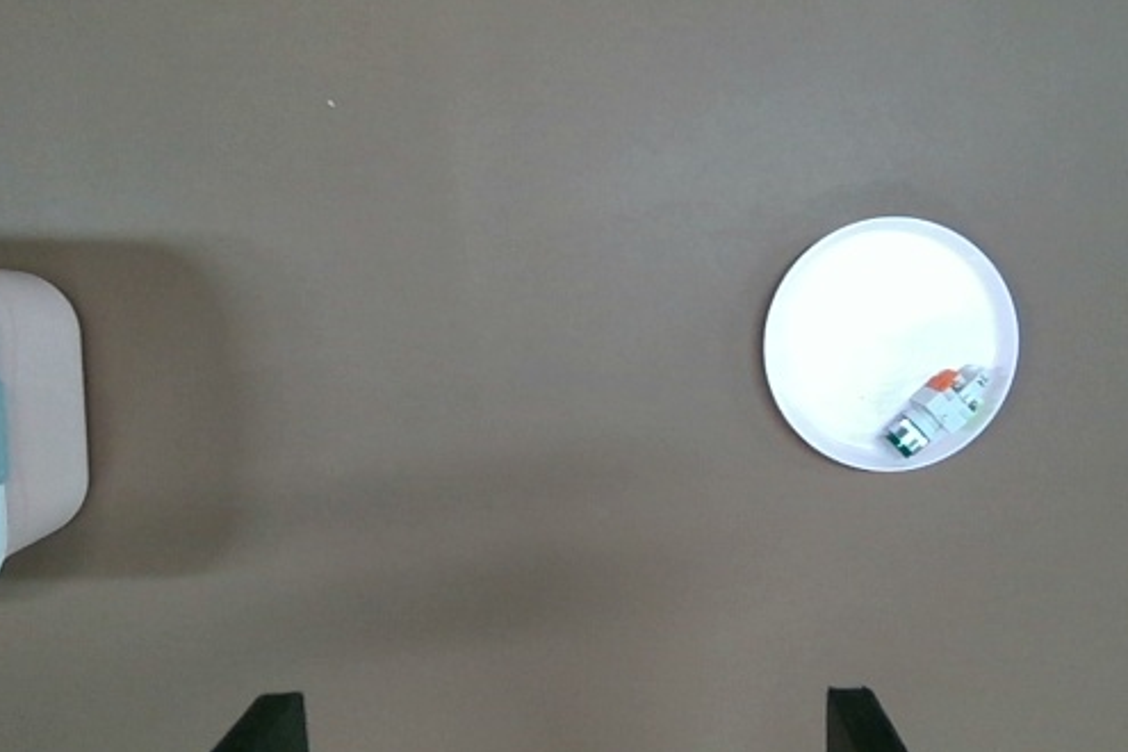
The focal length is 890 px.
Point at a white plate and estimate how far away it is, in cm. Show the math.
Pixel: (896, 301)
Edge pixels: (764, 344), (1017, 344)
Size in the image = 1017 - 764 = 253 px
Actual size ≈ 18.4 cm
Distance from the camera = focal length * actual size / size in the image = 890 * 18.4 / 253 = 64.7 cm
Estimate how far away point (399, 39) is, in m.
0.635
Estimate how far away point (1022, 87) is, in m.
0.634
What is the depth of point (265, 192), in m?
0.647
